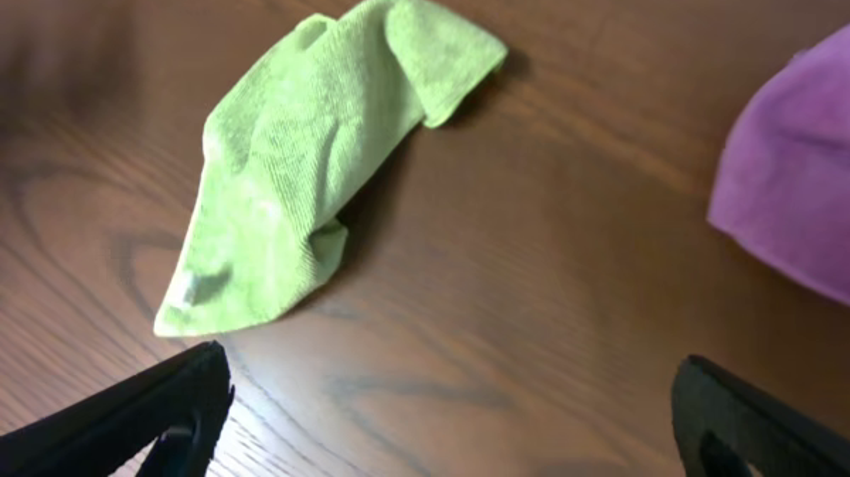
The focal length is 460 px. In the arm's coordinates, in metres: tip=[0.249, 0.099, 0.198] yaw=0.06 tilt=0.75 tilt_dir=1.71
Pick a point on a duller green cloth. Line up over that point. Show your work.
Duller green cloth: at (370, 72)
Where the gripper would land: (472, 377)
Error right in the picture: about -0.062 m
Error up in the picture: about 0.183 m
Picture right, in the arm's axes = (cos(yaw), sin(yaw)) = (cos(0.06), sin(0.06)) = (0.998, 0.060)
Picture up, in the arm's axes = (-sin(yaw), cos(yaw)) = (-0.060, 0.998)
Move = error right * picture right + error up * picture up = -0.062 * (0.998, 0.060) + 0.183 * (-0.060, 0.998) = (-0.073, 0.179) m
Target = tip + move = (0.249, 0.099) + (-0.073, 0.179) = (0.176, 0.278) m
Length of the move = sqrt((-0.073)^2 + 0.179^2) = 0.193 m
Lined up already (within 0.02 m)? 0.193 >= 0.02, so no
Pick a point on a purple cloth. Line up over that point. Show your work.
Purple cloth: at (811, 188)
Where the gripper would land: (472, 377)
Error right in the picture: about 0.205 m
Error up in the picture: about 0.109 m
Picture right, in the arm's axes = (cos(yaw), sin(yaw)) = (cos(0.06), sin(0.06)) = (0.998, 0.060)
Picture up, in the arm's axes = (-sin(yaw), cos(yaw)) = (-0.060, 0.998)
Move = error right * picture right + error up * picture up = 0.205 * (0.998, 0.060) + 0.109 * (-0.060, 0.998) = (0.198, 0.121) m
Target = tip + move = (0.249, 0.099) + (0.198, 0.121) = (0.447, 0.220) m
Length of the move = sqrt(0.198^2 + 0.121^2) = 0.232 m
Lined up already (within 0.02 m)? 0.232 >= 0.02, so no
